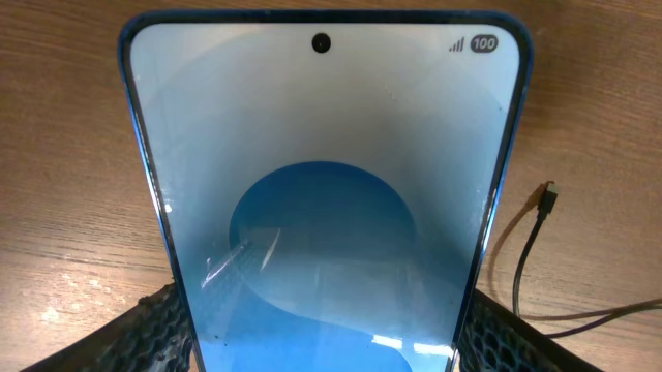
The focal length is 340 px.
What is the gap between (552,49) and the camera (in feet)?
0.835

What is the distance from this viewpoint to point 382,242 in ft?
0.259

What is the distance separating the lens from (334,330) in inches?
3.58

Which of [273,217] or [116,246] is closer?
[273,217]

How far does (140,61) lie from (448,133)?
0.062m

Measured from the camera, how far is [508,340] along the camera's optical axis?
0.248ft

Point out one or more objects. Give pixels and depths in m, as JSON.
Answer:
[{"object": "phone", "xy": [326, 207], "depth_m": 0.076}]

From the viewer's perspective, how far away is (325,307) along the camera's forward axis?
0.289 ft

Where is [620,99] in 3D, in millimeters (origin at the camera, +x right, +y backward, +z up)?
(232, -267, 70)

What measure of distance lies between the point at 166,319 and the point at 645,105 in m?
0.364

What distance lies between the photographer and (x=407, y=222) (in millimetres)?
76

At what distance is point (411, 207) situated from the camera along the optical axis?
2.94 inches

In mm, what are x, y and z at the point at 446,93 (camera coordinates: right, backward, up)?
(22, -64, 18)

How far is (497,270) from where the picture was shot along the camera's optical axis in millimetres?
305

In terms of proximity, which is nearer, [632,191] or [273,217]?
[273,217]

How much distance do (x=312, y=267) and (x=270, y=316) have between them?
0.066ft

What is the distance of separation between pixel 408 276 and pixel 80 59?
283 millimetres

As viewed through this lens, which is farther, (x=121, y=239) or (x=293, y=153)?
(x=121, y=239)
